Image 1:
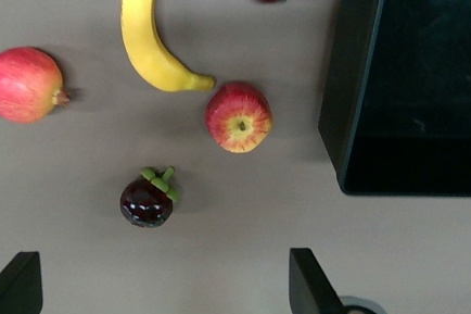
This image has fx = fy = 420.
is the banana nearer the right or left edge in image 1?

Left.

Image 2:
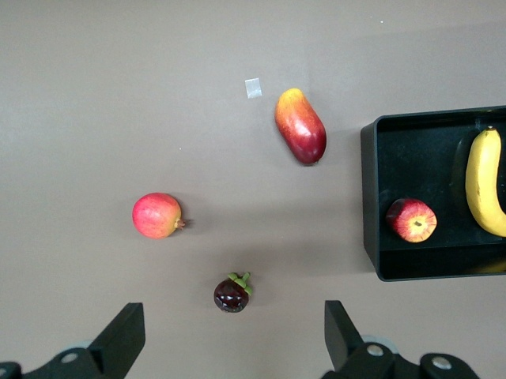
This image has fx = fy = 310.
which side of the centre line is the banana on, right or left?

Right.

